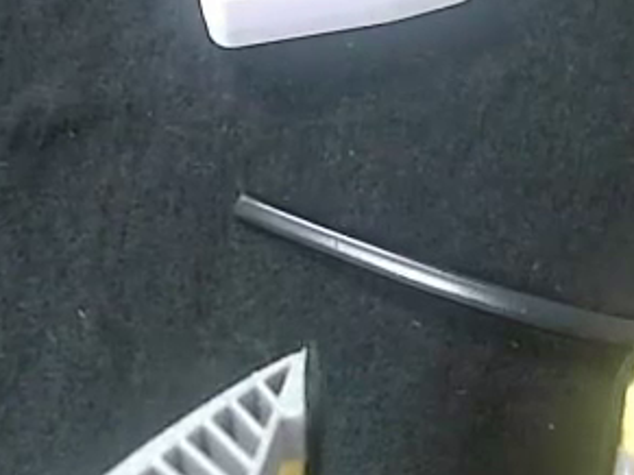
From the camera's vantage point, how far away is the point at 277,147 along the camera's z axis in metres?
0.17

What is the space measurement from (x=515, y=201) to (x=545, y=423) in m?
0.04

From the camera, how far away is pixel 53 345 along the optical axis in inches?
6.66

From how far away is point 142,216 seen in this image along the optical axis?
6.81 inches

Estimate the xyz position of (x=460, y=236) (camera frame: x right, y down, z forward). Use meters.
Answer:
(0.024, 0.000, 0.166)

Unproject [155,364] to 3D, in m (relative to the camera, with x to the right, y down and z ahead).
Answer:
(-0.026, 0.021, 0.166)

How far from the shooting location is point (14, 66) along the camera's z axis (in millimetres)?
182

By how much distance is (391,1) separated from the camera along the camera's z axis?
0.548ft

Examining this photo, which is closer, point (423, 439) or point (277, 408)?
point (277, 408)

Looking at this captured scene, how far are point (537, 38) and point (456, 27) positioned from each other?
0.57 inches

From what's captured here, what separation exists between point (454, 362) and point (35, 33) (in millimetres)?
95

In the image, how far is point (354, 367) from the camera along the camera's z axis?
163mm

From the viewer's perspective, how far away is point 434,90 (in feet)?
0.57

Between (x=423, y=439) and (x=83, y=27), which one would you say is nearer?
(x=423, y=439)

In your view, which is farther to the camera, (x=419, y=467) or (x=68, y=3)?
(x=68, y=3)

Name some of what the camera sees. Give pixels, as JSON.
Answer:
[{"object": "black cord", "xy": [454, 286]}]

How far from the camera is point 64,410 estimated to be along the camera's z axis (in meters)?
0.17
